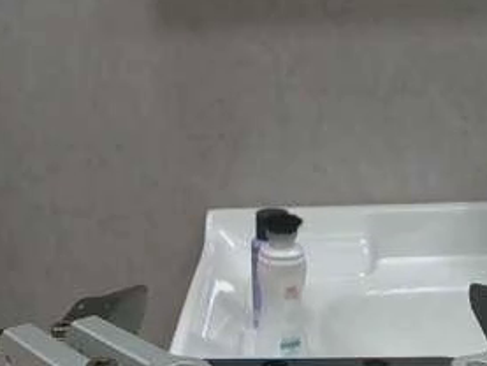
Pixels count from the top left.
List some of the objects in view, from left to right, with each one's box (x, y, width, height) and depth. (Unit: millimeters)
- purple bottle: [251, 208, 39, 119], 602 mm
- white bottle: [257, 213, 49, 144], 575 mm

